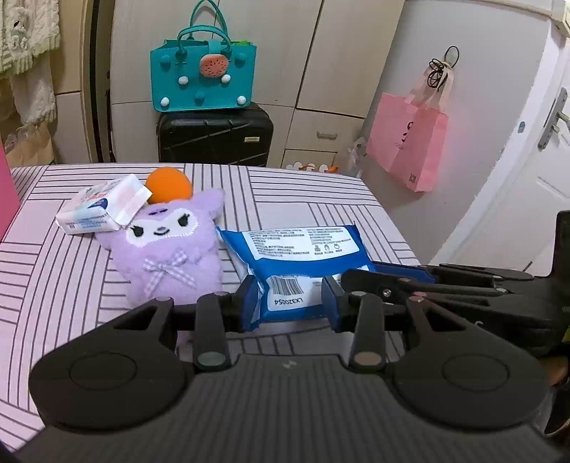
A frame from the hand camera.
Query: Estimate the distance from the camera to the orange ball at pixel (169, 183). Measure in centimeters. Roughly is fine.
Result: 19 centimetres.
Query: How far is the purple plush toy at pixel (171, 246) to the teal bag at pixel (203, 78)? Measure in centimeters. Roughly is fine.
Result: 66 centimetres.
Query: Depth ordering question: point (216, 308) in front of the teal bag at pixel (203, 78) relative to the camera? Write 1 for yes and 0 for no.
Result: 1
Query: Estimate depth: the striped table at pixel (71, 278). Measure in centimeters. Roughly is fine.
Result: 14 centimetres.
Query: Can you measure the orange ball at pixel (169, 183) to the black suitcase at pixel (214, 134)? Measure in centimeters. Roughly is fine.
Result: 58 centimetres.
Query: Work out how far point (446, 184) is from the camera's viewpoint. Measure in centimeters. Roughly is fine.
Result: 71 centimetres.
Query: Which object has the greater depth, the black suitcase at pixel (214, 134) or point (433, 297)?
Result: The black suitcase at pixel (214, 134).
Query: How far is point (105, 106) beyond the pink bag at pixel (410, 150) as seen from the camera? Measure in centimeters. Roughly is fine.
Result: 14 centimetres.
